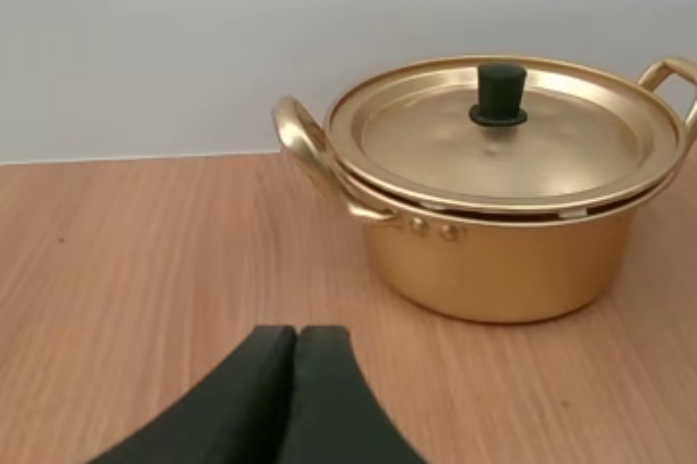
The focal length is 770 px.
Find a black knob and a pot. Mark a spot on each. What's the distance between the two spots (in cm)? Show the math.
Black knob: at (502, 79), depth ≈ 35.3 cm
Pot: at (494, 176), depth ≈ 32.6 cm
Gap across the image ≈ 4.5 cm
Depth gap = 35.3 − 32.6 = 2.7 cm
Total distance = √(gap across the image² + depth gap²) = √(4.5² + 2.7²) = 5.2 cm
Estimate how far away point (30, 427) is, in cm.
29.9
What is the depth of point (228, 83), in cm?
48.2
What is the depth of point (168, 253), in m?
0.404
